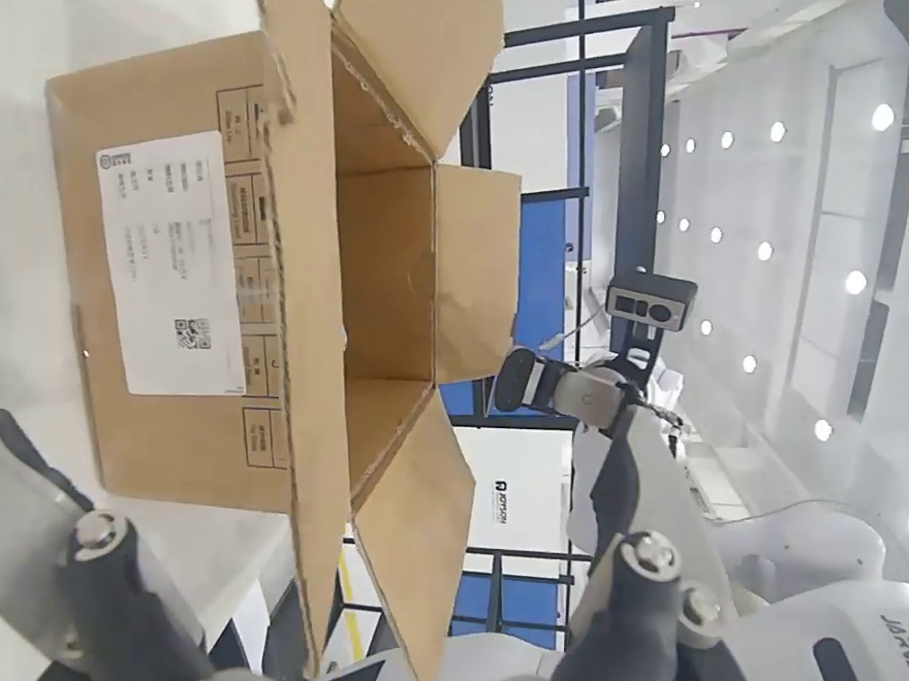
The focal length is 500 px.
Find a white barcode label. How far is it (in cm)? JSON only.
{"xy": [165, 192], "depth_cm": 24.1}
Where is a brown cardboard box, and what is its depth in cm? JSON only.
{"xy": [399, 268], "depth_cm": 47.1}
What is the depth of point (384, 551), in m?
0.293
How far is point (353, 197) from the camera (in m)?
0.460
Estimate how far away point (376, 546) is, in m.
0.285
